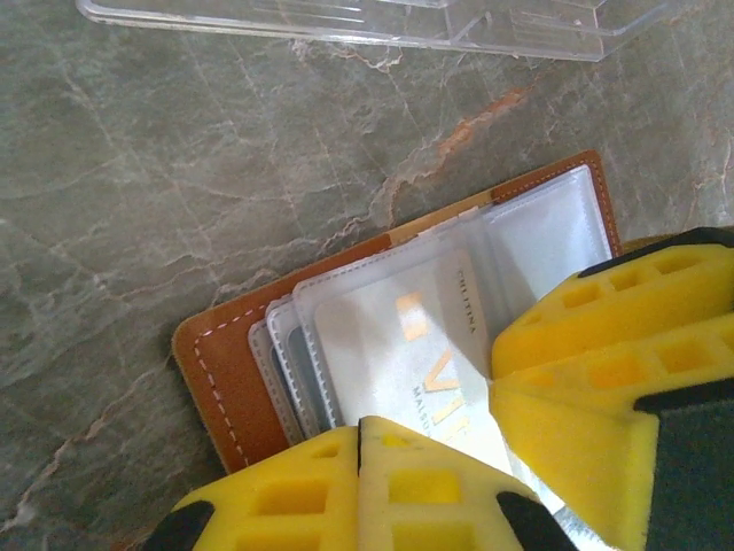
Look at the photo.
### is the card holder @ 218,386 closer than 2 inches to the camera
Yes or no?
No

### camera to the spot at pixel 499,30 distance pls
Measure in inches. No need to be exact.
Maybe 6 inches.

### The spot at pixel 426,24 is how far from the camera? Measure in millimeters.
It's roughly 133 millimeters from the lens.

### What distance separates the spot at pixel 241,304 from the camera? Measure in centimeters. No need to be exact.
That's 9 centimeters.

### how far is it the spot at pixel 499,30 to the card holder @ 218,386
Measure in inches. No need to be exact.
Estimated: 6 inches.

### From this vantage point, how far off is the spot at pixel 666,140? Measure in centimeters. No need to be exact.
Maybe 23 centimeters.

